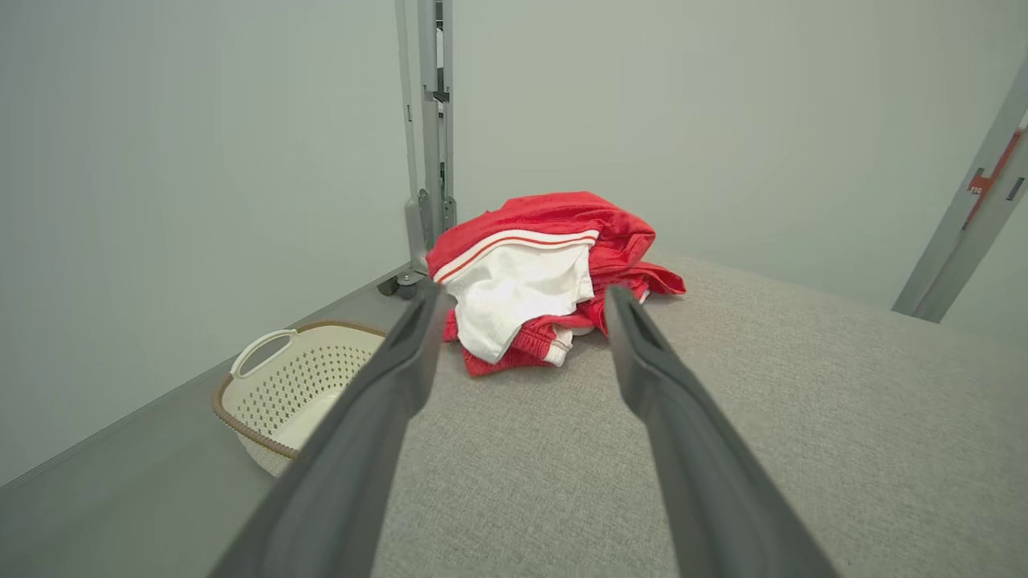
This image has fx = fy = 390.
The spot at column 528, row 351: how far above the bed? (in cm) Approx. 3.1 centimetres
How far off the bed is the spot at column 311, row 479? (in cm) Approx. 17.4 centimetres
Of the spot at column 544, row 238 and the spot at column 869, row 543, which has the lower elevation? The spot at column 869, row 543
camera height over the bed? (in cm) Approx. 22.9 centimetres
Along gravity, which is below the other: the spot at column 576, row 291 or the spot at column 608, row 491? The spot at column 608, row 491
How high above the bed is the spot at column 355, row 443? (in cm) Approx. 17.3 centimetres
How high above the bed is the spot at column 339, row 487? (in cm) Approx. 17.2 centimetres
